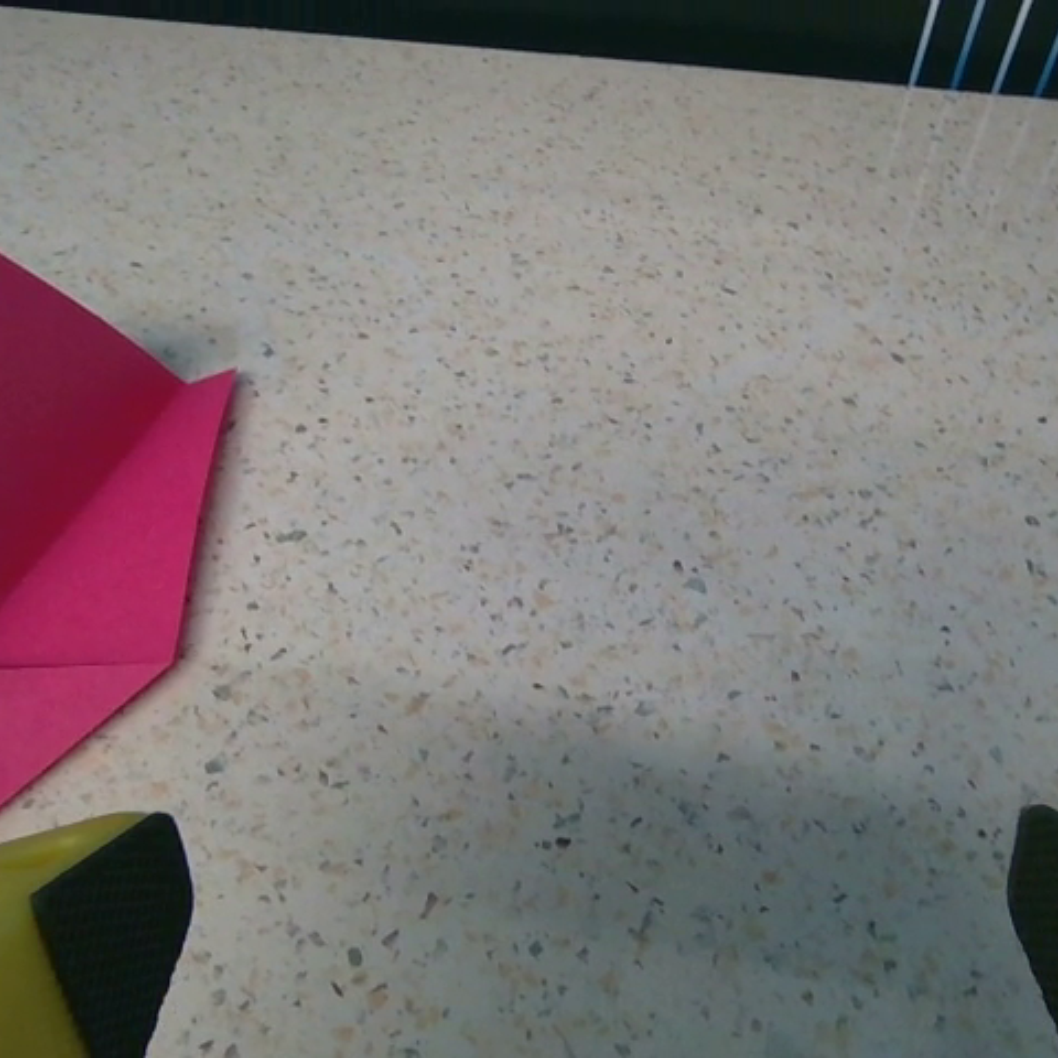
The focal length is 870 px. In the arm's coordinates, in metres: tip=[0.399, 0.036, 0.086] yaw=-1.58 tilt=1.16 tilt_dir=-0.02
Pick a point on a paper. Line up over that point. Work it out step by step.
Paper: pixel (42, 450)
Where the gripper would land: (591, 1012)
Error right in the image ~ -0.136 m
Error up in the image ~ 0.119 m
Image right, in the arm's axes = (cos(yaw), sin(yaw)) = (cos(-1.58), sin(-1.58)) = (-0.009, -1.000)
Image up, in the arm's axes = (-sin(yaw), cos(yaw)) = (1.000, -0.009)
Move = error right * image right + error up * image up = -0.136 * (-0.009, -1.000) + 0.119 * (1.000, -0.009) = (0.120, 0.135) m
New position = tip + move = (0.399, 0.036) + (0.120, 0.135) = (0.519, 0.171) m
Distance to move = sqrt(0.120**2 + 0.135**2) = 0.181 m
Already lined up (within 0.02 m)? 0.181 >= 0.02, so no
